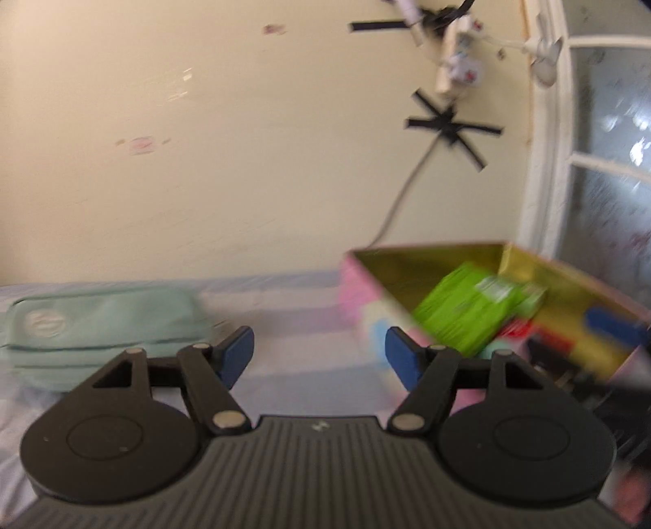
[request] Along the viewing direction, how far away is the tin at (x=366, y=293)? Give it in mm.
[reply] 285 mm
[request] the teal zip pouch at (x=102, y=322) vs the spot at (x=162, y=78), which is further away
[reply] the spot at (x=162, y=78)
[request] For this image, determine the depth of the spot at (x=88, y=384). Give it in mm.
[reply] 62 mm
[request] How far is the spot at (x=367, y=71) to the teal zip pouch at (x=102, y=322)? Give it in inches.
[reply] 18.7 in
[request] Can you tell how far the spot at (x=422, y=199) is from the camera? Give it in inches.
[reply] 19.8 in
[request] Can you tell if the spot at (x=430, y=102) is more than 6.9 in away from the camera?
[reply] yes
